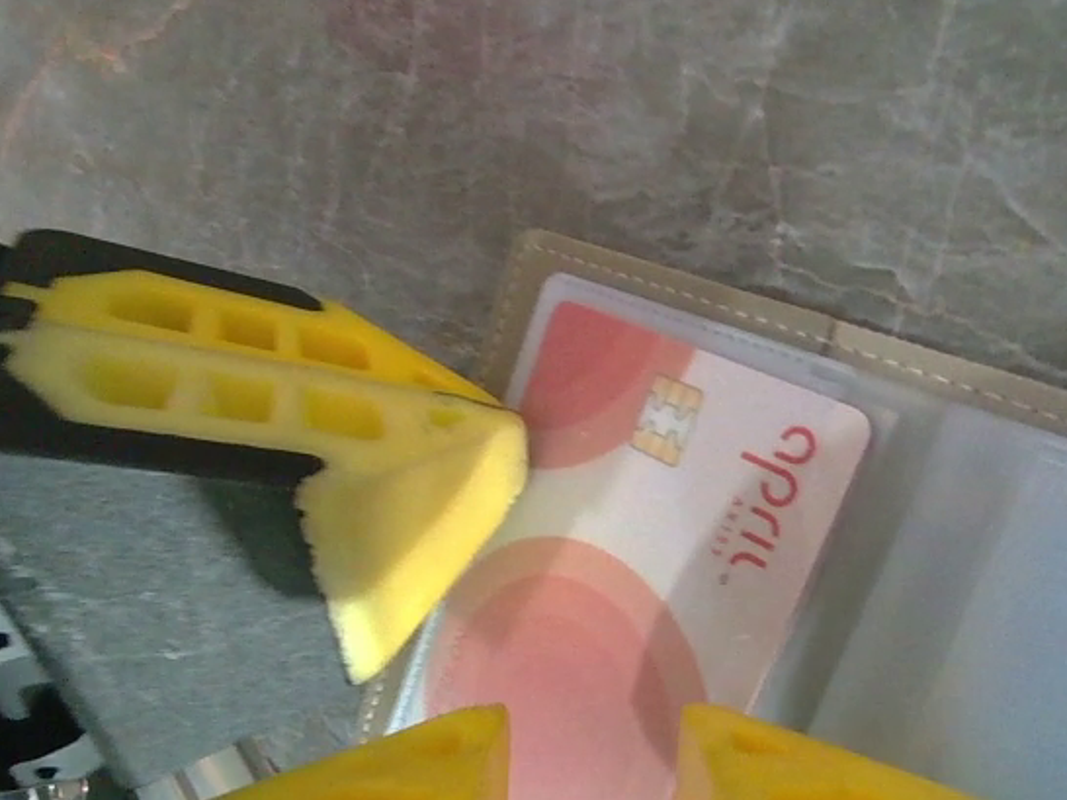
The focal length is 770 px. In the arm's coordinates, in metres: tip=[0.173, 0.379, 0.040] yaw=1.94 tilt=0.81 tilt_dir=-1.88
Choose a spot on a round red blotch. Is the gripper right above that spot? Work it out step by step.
Round red blotch: at (557, 634)
Spot straight below the gripper: (674, 707)
Error right in the picture ≈ -0.021 m
Error up in the picture ≈ 0.008 m
Picture right, in the arm's axes = (cos(yaw), sin(yaw)) = (cos(1.94), sin(1.94)) = (-0.361, 0.933)
Picture up, in the arm's axes = (-sin(yaw), cos(yaw)) = (-0.933, -0.361)
Move = error right · picture right + error up · picture up = -0.021 · (-0.361, 0.933) + 0.008 · (-0.933, -0.361) = (0.000, -0.022) m
Target = tip + move = (0.173, 0.379) + (0.000, -0.022) = (0.173, 0.357) m
Distance to move = √(0.000² + (-0.022)²) = 0.022 m
Lined up (within 0.02 m)? 0.022 ≥ 0.02, so no
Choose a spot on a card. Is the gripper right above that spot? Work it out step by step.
Card: at (636, 591)
Spot straight below the gripper: (674, 707)
Error right in the picture ≈ -0.007 m
Error up in the picture ≈ 0.016 m
Picture right, in the arm's axes = (cos(yaw), sin(yaw)) = (cos(1.94), sin(1.94)) = (-0.361, 0.933)
Picture up, in the arm's axes = (-sin(yaw), cos(yaw)) = (-0.933, -0.361)
Move = error right · picture right + error up · picture up = -0.007 · (-0.361, 0.933) + 0.016 · (-0.933, -0.361) = (-0.012, -0.012) m
Target = tip + move = (0.173, 0.379) + (-0.012, -0.012) = (0.161, 0.367) m
Distance to move = √((-0.012)² + (-0.012)²) = 0.017 m
Lined up (within 0.02 m)? 0.017 < 0.02, so yes
